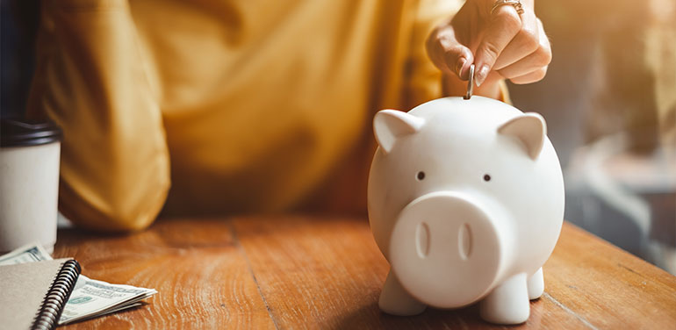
The true width of the white piggy bank is 124 millimetres.
In this image, the depth of the white piggy bank is roughly 574 millimetres.
